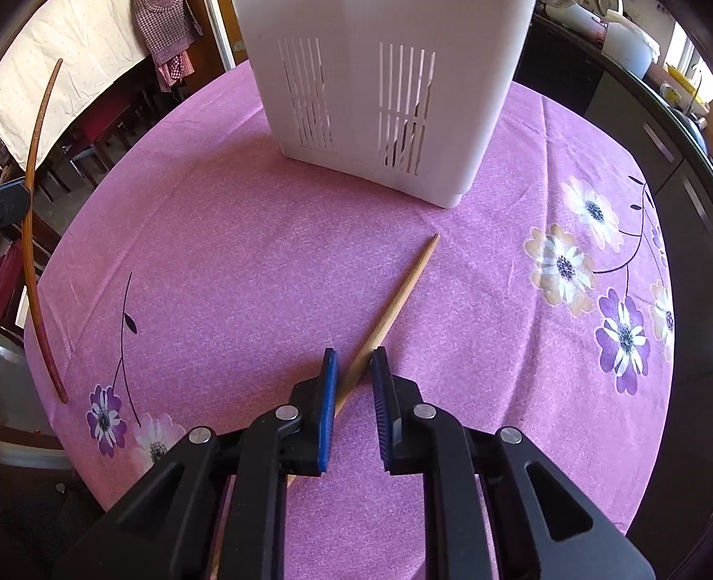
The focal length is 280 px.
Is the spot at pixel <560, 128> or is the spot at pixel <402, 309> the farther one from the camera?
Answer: the spot at pixel <560, 128>
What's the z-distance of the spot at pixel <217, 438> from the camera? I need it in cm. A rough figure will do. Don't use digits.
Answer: seven centimetres
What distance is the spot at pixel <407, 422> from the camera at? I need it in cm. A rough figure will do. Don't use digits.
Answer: eight centimetres
